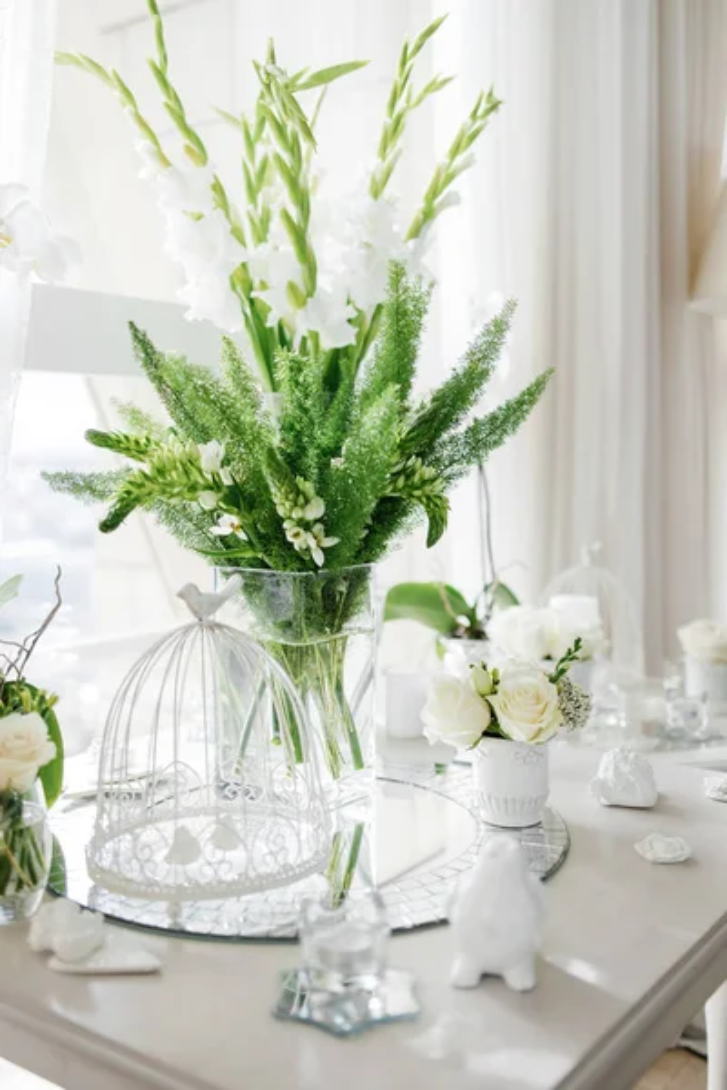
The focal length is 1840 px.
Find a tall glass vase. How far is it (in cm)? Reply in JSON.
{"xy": [320, 663], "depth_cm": 180.0}
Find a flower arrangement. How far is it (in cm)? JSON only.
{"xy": [315, 371], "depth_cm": 174.6}
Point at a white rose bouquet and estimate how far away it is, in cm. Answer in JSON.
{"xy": [506, 703], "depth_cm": 173.1}
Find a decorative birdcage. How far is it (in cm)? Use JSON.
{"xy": [208, 772], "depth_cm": 183.2}
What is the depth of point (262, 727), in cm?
175.7
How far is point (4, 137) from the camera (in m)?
1.966
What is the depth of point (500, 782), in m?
1.767
